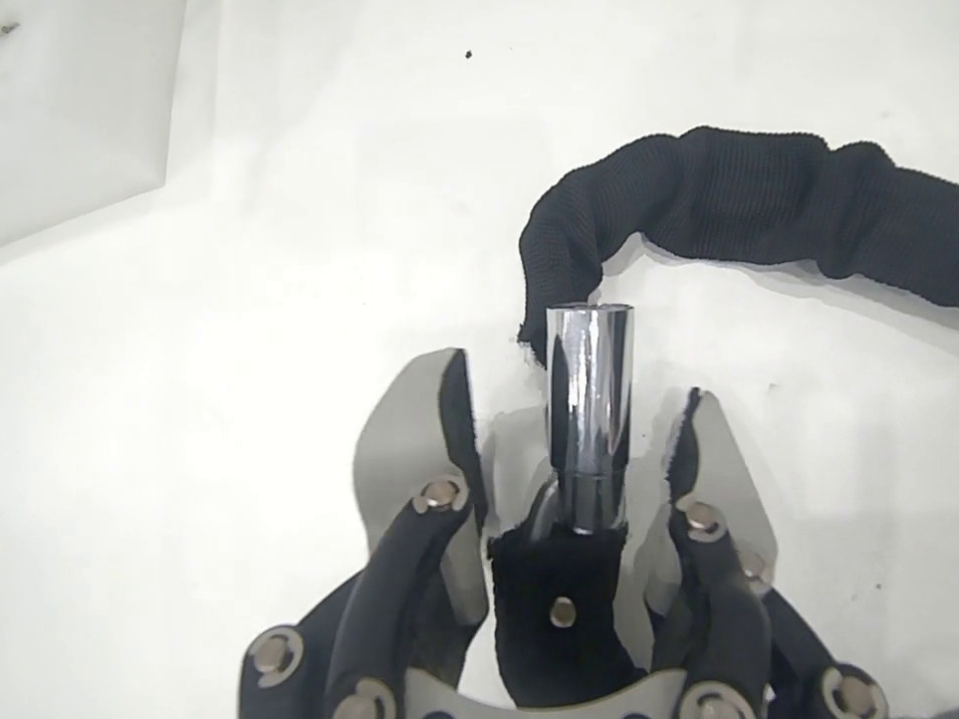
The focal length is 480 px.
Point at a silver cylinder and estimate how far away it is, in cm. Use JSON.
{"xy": [590, 339], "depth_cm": 10.2}
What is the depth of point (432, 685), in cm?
6.5
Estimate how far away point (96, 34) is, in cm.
16.6
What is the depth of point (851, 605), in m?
0.114
